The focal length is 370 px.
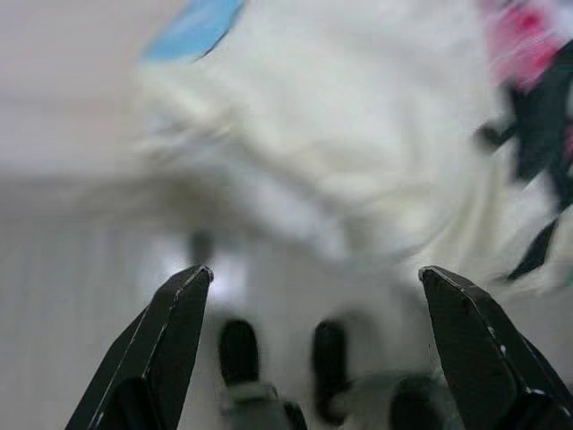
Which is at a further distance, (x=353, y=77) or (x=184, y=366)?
(x=353, y=77)

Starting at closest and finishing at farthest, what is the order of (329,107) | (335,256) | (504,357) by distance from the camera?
1. (504,357)
2. (329,107)
3. (335,256)

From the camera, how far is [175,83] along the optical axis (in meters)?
0.22

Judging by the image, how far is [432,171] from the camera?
0.781 feet

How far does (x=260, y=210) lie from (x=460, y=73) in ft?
0.53

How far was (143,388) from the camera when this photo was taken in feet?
0.23

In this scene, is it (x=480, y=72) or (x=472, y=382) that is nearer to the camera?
(x=472, y=382)

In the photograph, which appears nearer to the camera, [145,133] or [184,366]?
[184,366]

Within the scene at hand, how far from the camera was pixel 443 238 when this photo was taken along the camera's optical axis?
0.27 metres

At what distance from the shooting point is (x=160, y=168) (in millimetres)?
277

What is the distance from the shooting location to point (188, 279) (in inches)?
3.82

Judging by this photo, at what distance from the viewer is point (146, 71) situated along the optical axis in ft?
0.74

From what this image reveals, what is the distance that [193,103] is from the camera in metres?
0.23

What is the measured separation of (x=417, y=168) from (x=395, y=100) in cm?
4.5

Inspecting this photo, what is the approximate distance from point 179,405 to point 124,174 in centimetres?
24.0

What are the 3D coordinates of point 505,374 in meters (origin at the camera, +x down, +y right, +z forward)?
(0.031, 0.043, 0.071)

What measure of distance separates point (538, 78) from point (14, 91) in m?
0.37

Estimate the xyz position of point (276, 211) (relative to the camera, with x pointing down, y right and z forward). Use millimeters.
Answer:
(-2, -9, 267)

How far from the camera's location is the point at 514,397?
68 millimetres

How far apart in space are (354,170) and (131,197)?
0.673 ft

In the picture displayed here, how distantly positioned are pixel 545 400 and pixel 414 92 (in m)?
0.20

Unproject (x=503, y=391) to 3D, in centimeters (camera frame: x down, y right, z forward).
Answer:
(3.5, 4.2, 7.1)

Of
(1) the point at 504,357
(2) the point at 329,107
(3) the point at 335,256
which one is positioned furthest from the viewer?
(3) the point at 335,256
